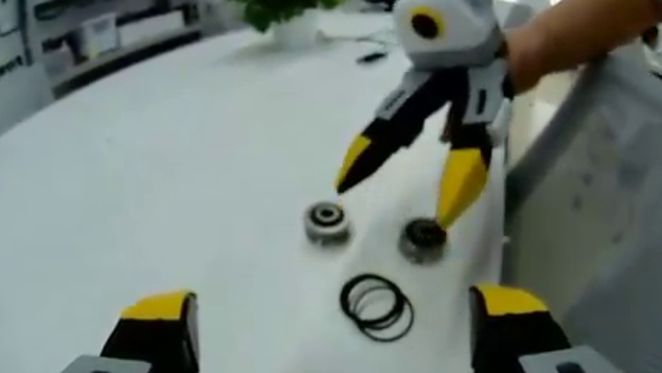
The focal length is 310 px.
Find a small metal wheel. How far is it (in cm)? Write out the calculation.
Location: (327, 226)
Opposite edges: (304, 223), (348, 223)
Apparent size = 348 - 304 = 44 px
Actual size: about 3.8 cm
Depth = focal length * actual size / apparent size = 310 * 3.8 / 44 = 26.8 cm
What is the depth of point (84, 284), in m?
0.198
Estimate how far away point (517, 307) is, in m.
0.079
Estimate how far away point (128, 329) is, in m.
0.068
